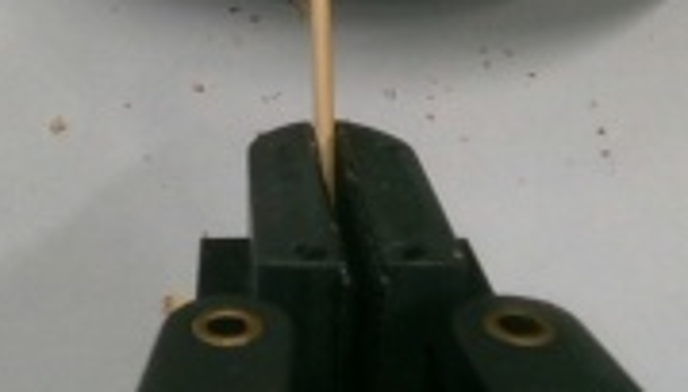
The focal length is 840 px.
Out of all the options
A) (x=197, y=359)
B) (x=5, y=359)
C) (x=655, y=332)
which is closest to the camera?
(x=197, y=359)

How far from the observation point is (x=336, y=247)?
0.258ft

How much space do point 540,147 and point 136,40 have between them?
80 millimetres

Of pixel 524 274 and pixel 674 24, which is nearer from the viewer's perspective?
pixel 524 274

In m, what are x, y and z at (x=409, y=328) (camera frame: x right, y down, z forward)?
(0.006, 0.012, 0.076)

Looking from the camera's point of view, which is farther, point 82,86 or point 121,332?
point 82,86

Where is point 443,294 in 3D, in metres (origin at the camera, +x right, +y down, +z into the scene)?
(0.009, 0.009, 0.076)

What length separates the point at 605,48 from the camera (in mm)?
183

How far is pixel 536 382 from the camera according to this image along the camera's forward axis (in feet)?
0.214

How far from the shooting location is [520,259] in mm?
150

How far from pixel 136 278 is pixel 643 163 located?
99 millimetres

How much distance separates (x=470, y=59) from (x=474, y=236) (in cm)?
4.2

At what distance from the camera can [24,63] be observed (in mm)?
148

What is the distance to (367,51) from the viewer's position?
6.62 inches

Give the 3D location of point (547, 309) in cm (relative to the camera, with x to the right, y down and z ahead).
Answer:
(1.7, 1.0, 7.4)

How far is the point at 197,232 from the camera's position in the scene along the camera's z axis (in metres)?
0.138

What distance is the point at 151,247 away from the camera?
0.135 m

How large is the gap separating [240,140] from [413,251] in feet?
0.256

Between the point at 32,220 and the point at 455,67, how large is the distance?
0.088m

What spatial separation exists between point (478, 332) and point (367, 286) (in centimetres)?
1.3

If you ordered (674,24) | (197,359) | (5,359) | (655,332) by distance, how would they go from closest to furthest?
(197,359), (5,359), (655,332), (674,24)

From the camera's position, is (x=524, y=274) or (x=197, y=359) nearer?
(x=197, y=359)

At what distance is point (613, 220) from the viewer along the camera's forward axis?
159mm
